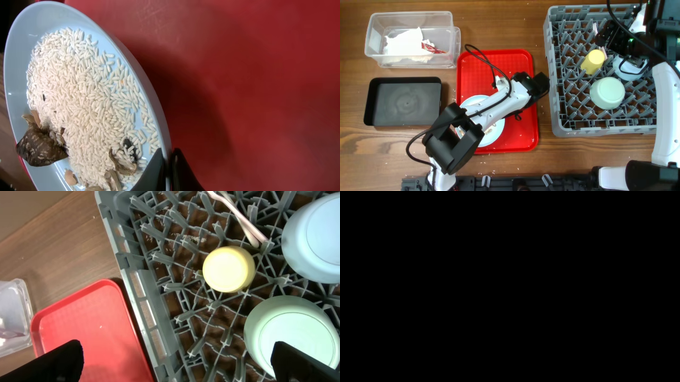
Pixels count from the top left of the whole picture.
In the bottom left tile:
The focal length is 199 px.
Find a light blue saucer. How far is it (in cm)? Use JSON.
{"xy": [332, 235], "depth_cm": 23.2}
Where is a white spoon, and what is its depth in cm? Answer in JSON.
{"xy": [229, 201], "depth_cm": 29.6}
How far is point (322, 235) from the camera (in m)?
0.235
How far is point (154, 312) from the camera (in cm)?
34.2
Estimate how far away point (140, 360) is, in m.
0.412
